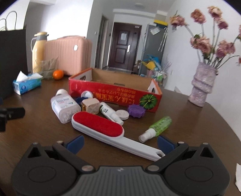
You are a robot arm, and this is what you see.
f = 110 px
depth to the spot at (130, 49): 432 cm
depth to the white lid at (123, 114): 33 cm
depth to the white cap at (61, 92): 33 cm
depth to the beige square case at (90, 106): 30 cm
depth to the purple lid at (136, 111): 34 cm
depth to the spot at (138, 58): 444 cm
